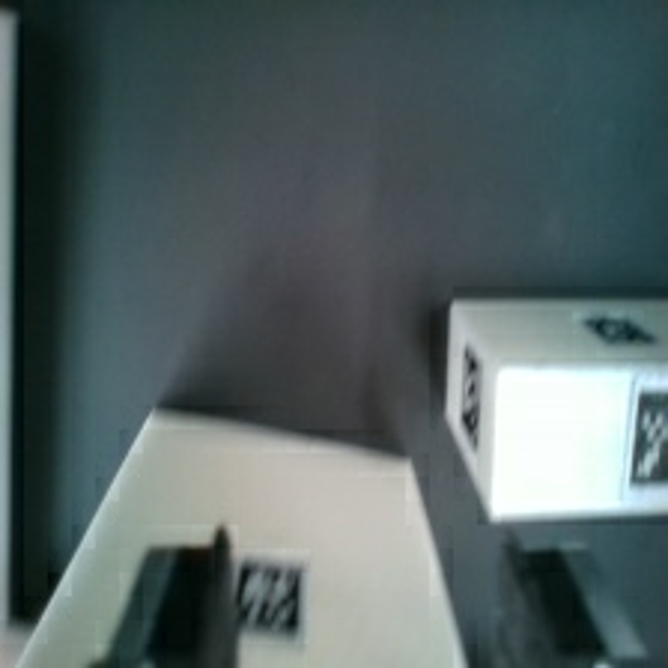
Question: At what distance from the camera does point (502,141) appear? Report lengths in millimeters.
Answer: 209

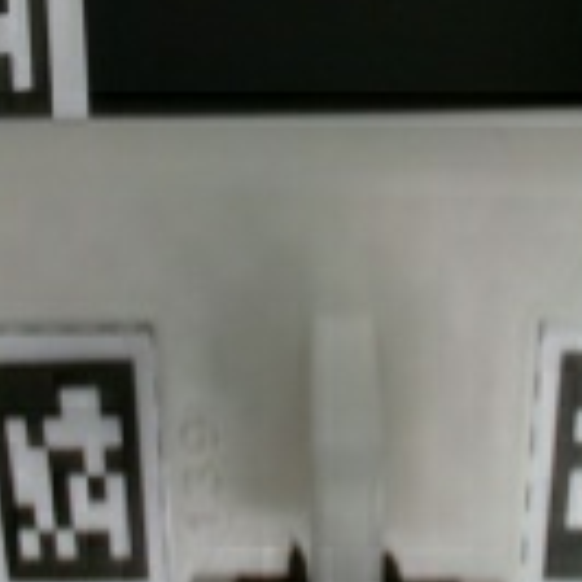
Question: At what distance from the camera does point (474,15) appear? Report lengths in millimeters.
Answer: 170

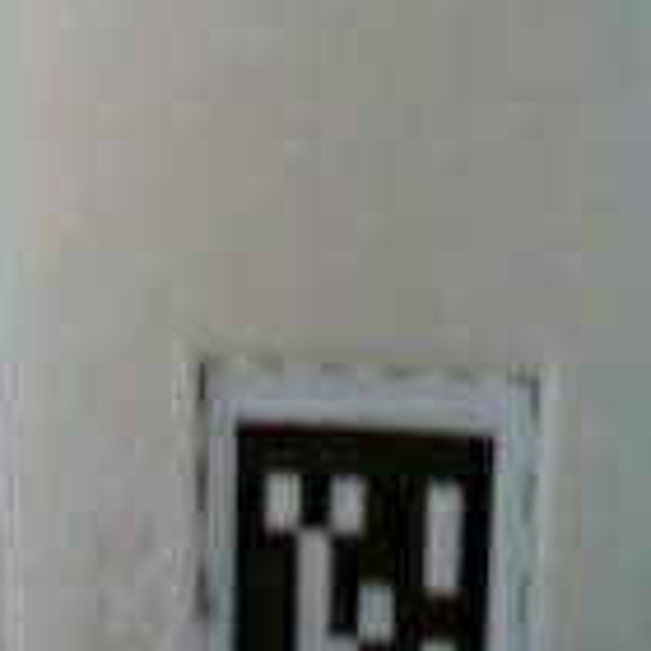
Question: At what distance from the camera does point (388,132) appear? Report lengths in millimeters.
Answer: 56

